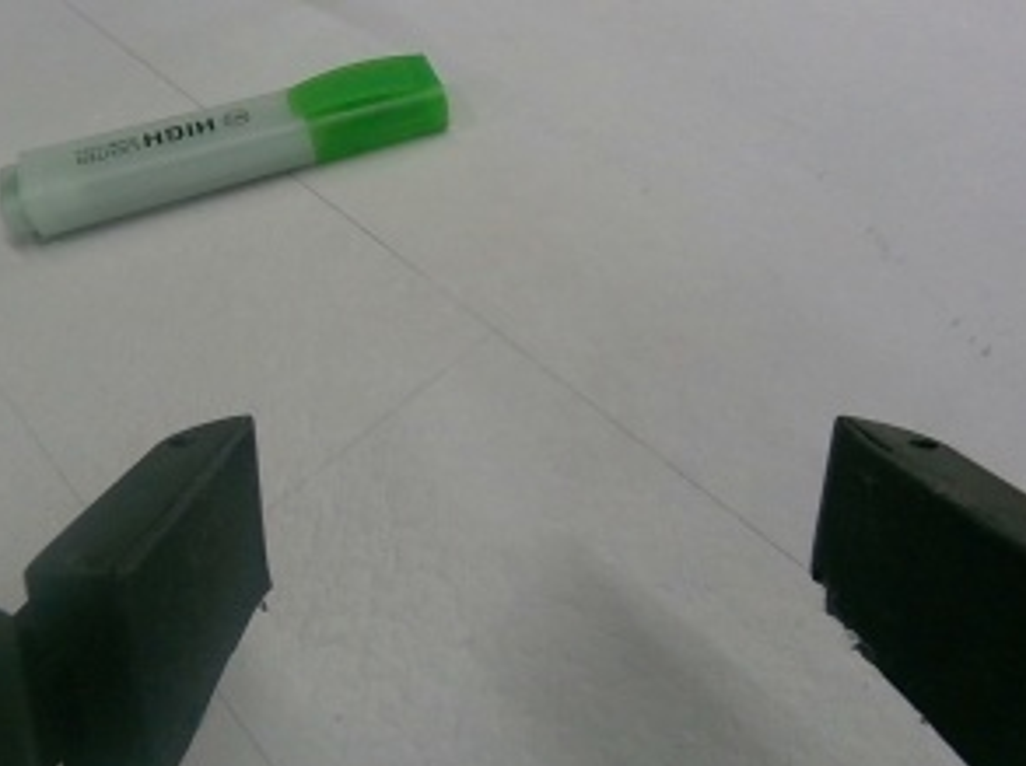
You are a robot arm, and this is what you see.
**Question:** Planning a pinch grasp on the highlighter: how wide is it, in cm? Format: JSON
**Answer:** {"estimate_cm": 2.1}

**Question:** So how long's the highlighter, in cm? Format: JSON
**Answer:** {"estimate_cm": 11.9}

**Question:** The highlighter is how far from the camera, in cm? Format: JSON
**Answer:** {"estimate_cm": 19.6}

